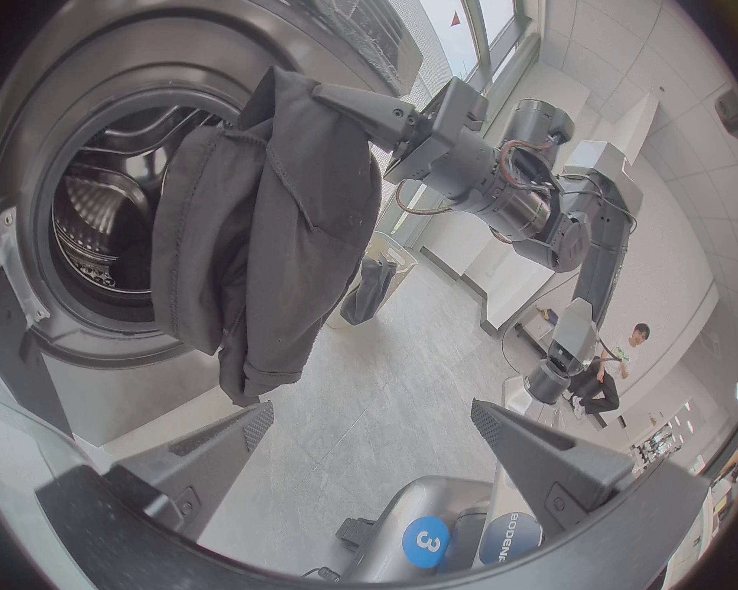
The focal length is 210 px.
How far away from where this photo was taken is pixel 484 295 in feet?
7.964

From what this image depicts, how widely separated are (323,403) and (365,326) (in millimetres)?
447

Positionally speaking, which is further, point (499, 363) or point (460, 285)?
point (460, 285)

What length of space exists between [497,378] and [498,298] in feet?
2.860

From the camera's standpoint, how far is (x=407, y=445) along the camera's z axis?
0.616 m

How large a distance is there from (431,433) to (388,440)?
0.208 meters

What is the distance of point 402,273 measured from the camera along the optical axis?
902mm

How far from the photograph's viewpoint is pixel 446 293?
1.909 metres

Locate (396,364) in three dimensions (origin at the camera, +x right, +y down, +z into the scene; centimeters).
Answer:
(12.3, 30.7, 89.4)

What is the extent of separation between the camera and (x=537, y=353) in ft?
7.072

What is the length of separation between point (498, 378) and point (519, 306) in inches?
26.19

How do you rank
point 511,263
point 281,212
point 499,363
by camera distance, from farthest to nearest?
point 511,263, point 499,363, point 281,212

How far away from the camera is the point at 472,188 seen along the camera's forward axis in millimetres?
139

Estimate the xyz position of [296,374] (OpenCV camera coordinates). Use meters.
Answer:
(-0.071, 0.077, 0.192)

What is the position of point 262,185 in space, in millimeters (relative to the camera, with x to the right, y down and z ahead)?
(-67, -70, 116)

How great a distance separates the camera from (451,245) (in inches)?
90.52

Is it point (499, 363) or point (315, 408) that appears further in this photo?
point (499, 363)

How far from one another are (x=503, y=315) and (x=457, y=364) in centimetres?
84.4

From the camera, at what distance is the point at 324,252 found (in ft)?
0.517

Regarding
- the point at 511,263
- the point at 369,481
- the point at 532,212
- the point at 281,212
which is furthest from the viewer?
the point at 511,263

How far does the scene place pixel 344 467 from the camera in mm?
478

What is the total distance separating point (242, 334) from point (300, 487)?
0.492 metres

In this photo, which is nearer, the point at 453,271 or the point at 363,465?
the point at 363,465
